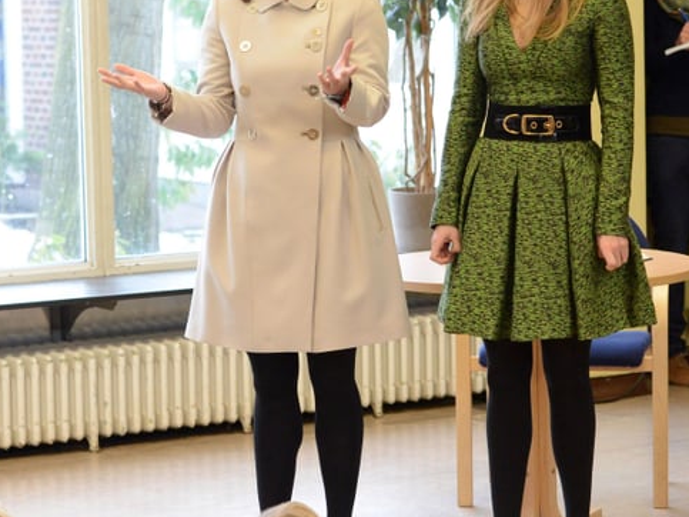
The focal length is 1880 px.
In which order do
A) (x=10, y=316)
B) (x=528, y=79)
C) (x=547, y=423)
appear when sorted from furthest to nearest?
(x=10, y=316), (x=547, y=423), (x=528, y=79)

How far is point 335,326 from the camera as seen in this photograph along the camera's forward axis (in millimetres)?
4203

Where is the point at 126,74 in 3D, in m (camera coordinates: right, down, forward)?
(-0.46, -0.38, 3.93)

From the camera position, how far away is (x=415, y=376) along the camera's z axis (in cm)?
676

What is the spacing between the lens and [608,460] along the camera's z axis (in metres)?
5.94

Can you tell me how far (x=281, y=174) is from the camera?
421 centimetres

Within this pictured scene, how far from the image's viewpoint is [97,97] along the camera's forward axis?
6.53 metres

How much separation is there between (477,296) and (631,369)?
4.32 feet

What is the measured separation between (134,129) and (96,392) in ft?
3.29

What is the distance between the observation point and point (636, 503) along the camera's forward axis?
5.39m

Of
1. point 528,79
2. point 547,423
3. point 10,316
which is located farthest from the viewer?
point 10,316

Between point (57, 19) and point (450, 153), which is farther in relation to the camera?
point (57, 19)

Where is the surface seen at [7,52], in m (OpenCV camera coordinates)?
(-1.16, -0.71, 6.43)

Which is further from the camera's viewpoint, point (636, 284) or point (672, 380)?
point (672, 380)

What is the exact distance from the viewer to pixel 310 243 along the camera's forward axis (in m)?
4.20

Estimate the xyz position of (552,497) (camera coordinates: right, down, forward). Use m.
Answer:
(0.54, 0.62, 4.92)

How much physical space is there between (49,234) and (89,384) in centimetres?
67

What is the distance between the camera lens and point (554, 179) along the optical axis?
4.14m

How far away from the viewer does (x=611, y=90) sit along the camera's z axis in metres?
4.12

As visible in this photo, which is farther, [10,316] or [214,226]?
[10,316]

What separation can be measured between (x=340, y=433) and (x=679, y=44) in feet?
10.2

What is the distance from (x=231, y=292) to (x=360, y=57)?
60 cm

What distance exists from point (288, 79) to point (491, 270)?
0.62m
